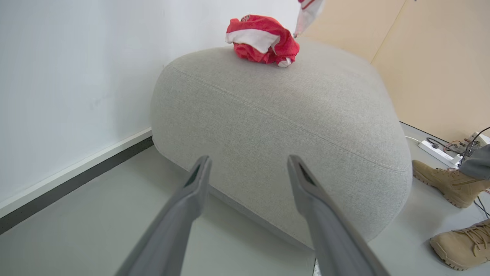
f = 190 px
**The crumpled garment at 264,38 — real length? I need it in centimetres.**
16.1 centimetres.

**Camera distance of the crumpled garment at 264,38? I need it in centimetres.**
35.1 centimetres.

